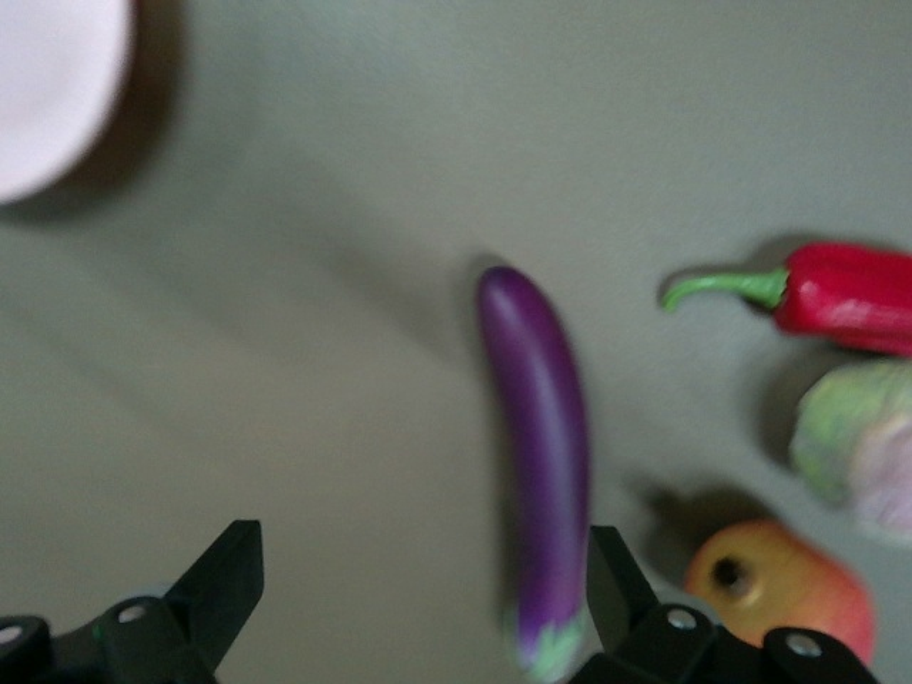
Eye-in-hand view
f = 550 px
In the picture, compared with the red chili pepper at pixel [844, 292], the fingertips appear lower.
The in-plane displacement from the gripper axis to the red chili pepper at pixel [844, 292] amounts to 6.5 inches right and 3.1 inches up.
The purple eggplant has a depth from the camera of 9.4 inches.
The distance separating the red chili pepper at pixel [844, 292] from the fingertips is 7.6 inches.
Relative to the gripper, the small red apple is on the right.
